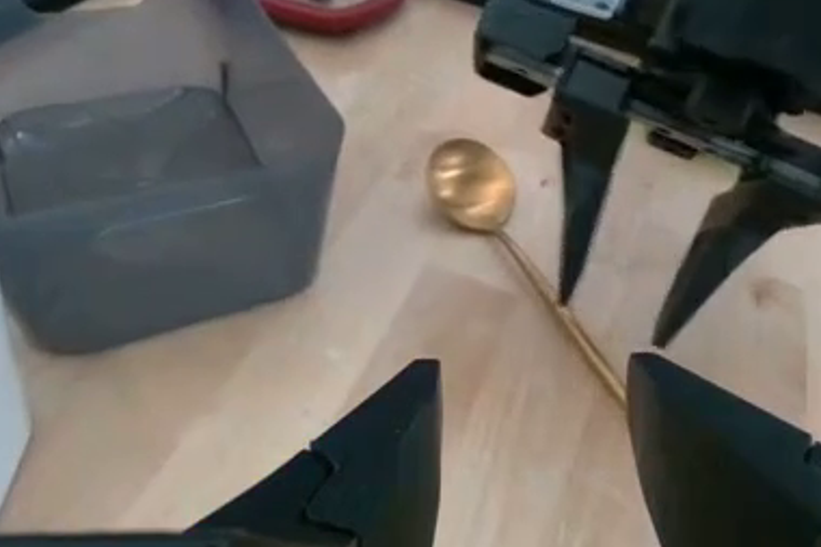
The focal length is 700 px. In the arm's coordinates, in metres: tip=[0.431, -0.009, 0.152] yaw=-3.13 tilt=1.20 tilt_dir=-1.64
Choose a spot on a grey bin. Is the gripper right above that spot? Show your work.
Grey bin: at (147, 124)
Where the gripper would land: below the picture
Error right in the picture ~ -0.158 m
Error up in the picture ~ 0.262 m
Picture right, in the arm's axes = (cos(yaw), sin(yaw)) = (cos(-3.13), sin(-3.13)) = (-1.000, -0.012)
Picture up, in the arm's axes = (-sin(yaw), cos(yaw)) = (0.012, -1.000)
Move = error right * picture right + error up * picture up = -0.158 * (-1.000, -0.012) + 0.262 * (0.012, -1.000) = (0.161, -0.260) m
New position = tip + move = (0.431, -0.009) + (0.161, -0.260) = (0.592, -0.269) m
Length of the move = sqrt(0.161**2 + (-0.260)**2) = 0.306 m
Lined up (within 0.02 m)? 0.306 >= 0.02, so no
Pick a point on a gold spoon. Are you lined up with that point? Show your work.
Gold spoon: at (469, 178)
Where the gripper would land: below the picture
Error right in the picture ~ 0.015 m
Error up in the picture ~ 0.224 m
Picture right, in the arm's axes = (cos(yaw), sin(yaw)) = (cos(-3.13), sin(-3.13)) = (-1.000, -0.012)
Picture up, in the arm's axes = (-sin(yaw), cos(yaw)) = (0.012, -1.000)
Move = error right * picture right + error up * picture up = 0.015 * (-1.000, -0.012) + 0.224 * (0.012, -1.000) = (-0.012, -0.224) m
New position = tip + move = (0.431, -0.009) + (-0.012, -0.224) = (0.419, -0.233) m
Length of the move = sqrt((-0.012)**2 + (-0.224)**2) = 0.224 m
Lined up (within 0.02 m)? 0.224 >= 0.02, so no
